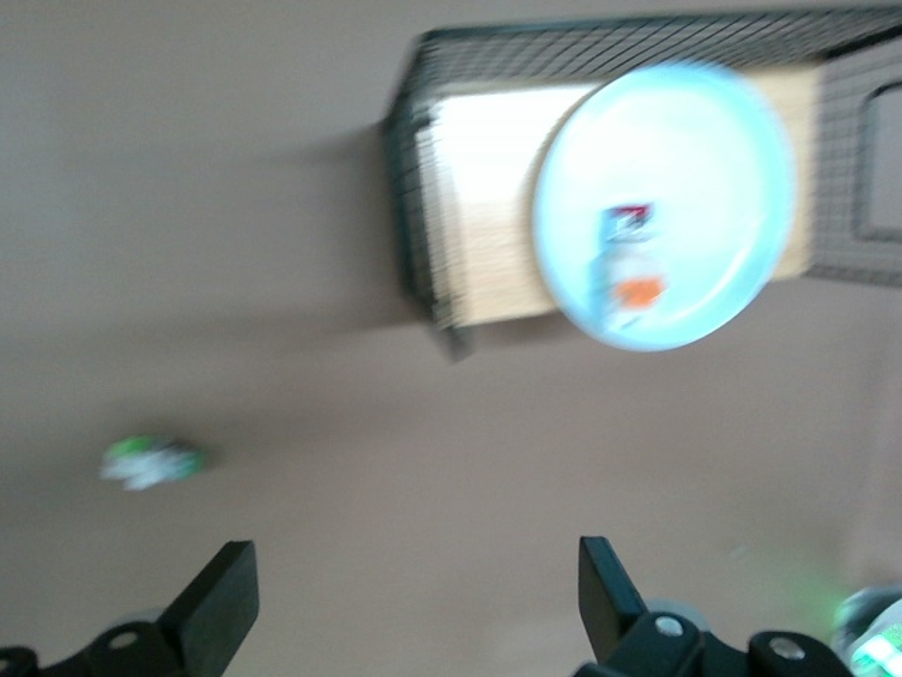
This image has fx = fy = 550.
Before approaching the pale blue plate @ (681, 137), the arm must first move 0.162 meters right and 0.183 meters up.
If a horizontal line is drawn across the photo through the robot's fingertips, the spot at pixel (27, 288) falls above it.
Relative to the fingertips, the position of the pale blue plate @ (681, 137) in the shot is higher.
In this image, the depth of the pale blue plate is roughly 0.366 meters.
